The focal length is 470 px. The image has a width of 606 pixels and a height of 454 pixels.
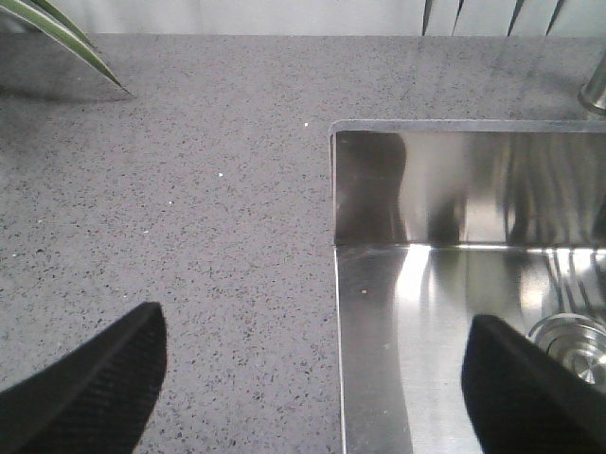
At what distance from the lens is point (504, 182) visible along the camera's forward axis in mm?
469

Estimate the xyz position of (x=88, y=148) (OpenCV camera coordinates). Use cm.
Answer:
(-19.5, -5.8, 44.6)

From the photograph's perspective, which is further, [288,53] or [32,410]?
[288,53]

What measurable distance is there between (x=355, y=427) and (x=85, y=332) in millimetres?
191

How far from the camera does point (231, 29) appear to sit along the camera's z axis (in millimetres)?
587

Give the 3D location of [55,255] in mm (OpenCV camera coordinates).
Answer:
(-186, 36, 366)

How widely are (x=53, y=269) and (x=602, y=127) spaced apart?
1.728 ft

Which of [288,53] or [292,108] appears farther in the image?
[288,53]

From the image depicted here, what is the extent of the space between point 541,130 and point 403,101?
0.455 feet

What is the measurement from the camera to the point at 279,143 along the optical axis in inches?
17.89

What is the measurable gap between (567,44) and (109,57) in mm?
557

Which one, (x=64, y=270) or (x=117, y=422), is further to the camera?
(x=64, y=270)

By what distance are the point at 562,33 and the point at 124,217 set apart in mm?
569

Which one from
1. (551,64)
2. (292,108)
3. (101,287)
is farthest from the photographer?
(551,64)

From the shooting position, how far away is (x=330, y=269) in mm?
360

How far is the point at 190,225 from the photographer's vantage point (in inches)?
15.20

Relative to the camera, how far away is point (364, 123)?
1.566 feet

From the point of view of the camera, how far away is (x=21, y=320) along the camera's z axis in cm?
33.1

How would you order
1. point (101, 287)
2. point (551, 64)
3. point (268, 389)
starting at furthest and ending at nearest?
point (551, 64) > point (101, 287) > point (268, 389)

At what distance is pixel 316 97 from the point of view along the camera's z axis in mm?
504

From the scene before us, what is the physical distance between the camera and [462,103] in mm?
501

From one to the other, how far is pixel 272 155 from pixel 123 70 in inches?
8.82

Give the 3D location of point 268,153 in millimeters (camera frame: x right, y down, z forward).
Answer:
(-24, -53, 445)
